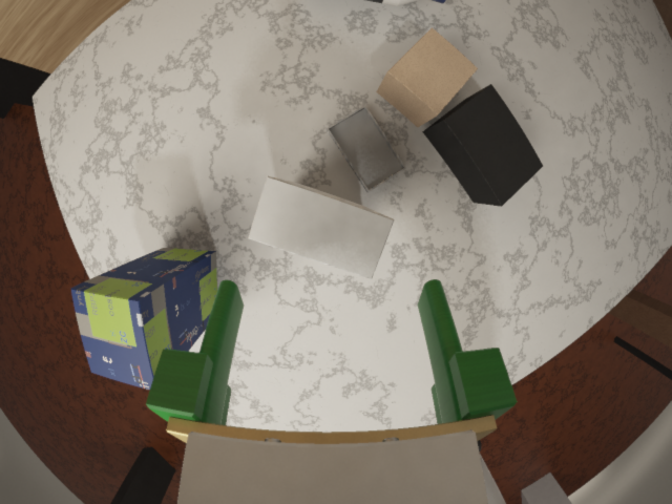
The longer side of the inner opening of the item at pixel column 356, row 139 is 7.8 cm.
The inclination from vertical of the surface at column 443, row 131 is 0 deg.
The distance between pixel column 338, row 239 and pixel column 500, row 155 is 19.9 cm.
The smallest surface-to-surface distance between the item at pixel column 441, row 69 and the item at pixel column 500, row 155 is 0.7 cm.
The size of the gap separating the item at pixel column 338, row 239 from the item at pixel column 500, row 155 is 10.7 cm.
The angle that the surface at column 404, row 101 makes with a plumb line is 0 deg.
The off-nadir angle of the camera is 12 deg.
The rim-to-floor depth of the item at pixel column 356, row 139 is 0.8 cm.
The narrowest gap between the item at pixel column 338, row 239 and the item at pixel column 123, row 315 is 9.0 cm.
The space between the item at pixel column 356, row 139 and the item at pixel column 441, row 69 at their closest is 2.3 cm.
